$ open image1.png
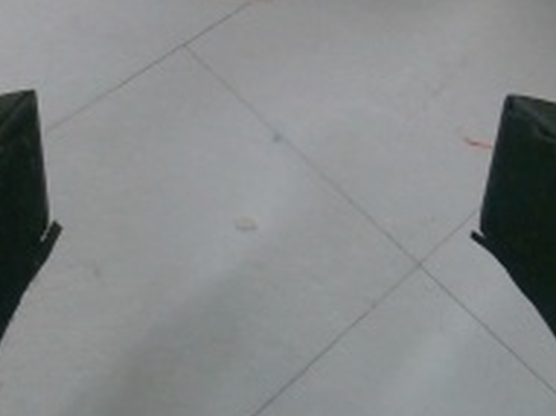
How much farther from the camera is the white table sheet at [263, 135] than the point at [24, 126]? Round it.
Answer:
8 cm
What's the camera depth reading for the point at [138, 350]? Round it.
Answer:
14 cm
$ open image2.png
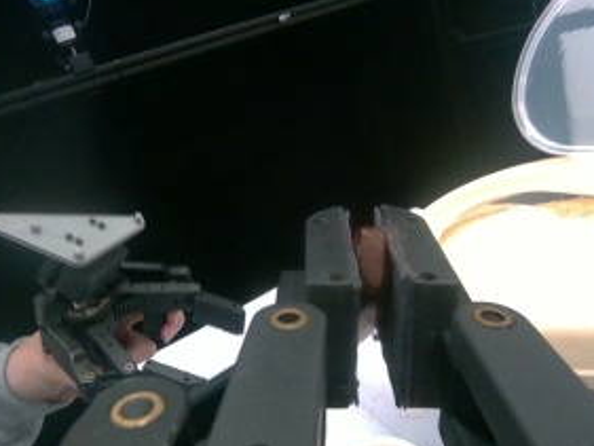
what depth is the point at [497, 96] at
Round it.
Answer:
145 cm
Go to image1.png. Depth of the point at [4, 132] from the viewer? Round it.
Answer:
9 cm
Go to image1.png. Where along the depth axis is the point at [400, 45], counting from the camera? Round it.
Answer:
19 cm
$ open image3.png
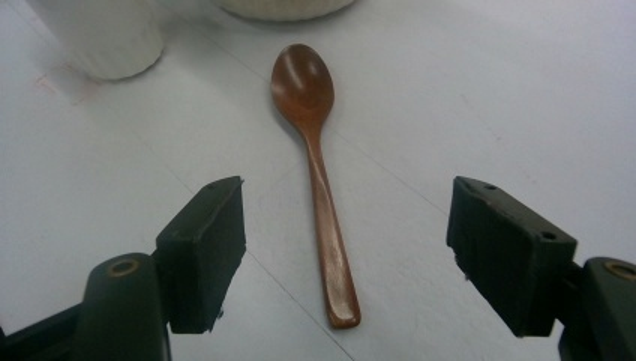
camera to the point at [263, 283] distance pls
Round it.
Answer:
17 cm
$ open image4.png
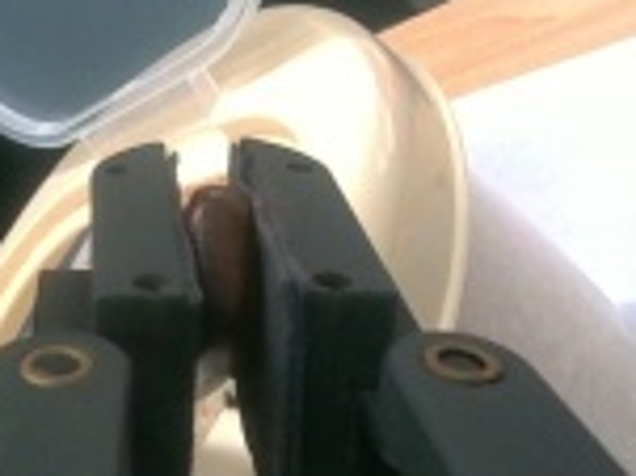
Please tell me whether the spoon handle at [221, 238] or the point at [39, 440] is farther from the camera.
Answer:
the spoon handle at [221, 238]
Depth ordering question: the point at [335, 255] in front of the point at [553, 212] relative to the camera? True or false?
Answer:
true
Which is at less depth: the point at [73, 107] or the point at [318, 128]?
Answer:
the point at [318, 128]
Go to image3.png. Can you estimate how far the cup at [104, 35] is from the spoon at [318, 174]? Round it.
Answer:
16 cm
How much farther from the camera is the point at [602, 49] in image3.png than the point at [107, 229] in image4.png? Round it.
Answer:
17 cm
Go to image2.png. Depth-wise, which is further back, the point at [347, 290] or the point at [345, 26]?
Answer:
the point at [345, 26]
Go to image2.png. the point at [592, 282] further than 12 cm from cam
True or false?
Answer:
true
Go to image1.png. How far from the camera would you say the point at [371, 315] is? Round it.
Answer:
15 cm
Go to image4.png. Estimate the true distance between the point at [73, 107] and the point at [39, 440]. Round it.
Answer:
24 cm
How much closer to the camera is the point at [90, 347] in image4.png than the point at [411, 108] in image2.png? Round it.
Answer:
143 cm
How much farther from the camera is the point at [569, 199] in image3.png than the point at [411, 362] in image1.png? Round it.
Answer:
5 cm
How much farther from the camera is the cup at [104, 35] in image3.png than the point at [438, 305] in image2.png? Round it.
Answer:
13 cm
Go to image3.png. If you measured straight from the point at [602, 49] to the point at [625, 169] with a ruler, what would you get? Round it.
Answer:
11 cm
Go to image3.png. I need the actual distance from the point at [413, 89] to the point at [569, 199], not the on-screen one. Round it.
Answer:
12 cm
